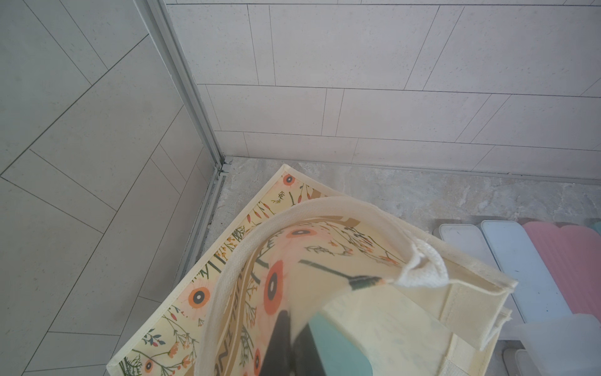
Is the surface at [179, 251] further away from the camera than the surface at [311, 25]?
Yes
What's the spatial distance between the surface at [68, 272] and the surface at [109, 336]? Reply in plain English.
Close to 5.1in.
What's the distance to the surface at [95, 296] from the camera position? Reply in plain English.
It's 12.0in away.
